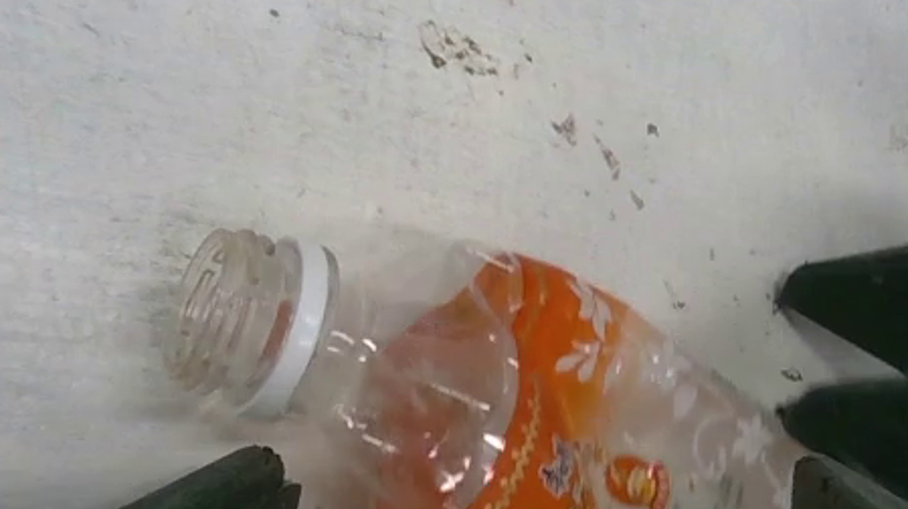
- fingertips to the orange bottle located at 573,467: 0.8 centimetres.
